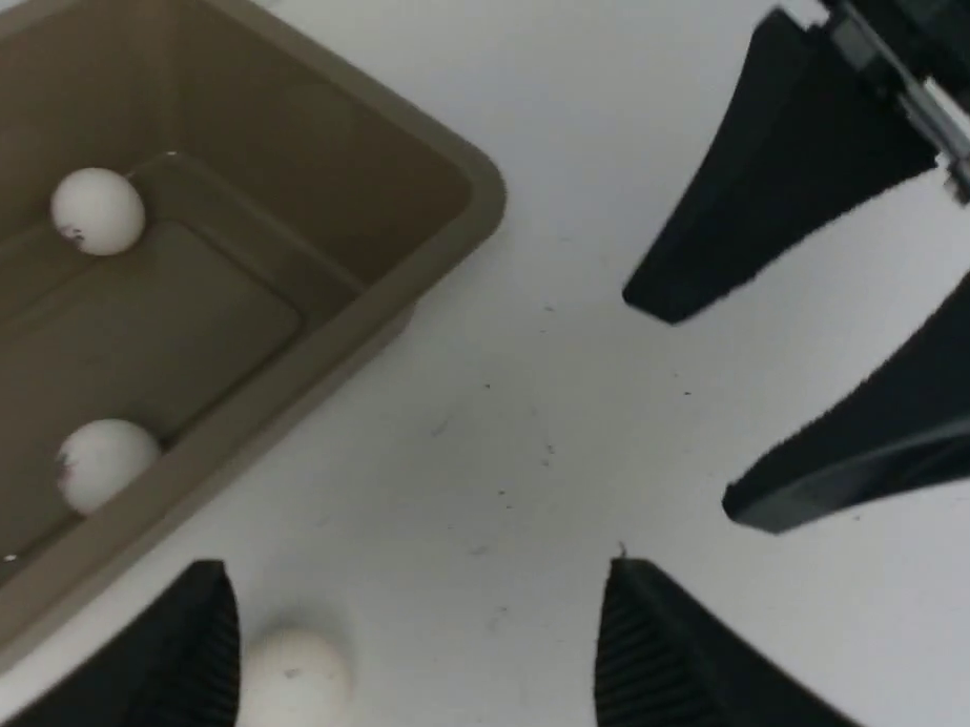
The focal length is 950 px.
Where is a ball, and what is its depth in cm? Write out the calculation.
Location: (96, 201)
Edge pixels: (72, 242), (125, 179)
Span in pixels = sqrt((125 - 72)^2 + (242 - 179)^2) = 82 px
Physical span ≈ 3.8 cm
Depth = focal length * physical span / span in pixels = 950 * 3.8 / 82 = 44.0 cm
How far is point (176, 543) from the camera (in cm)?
37.9
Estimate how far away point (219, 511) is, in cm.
38.9
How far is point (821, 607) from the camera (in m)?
0.391
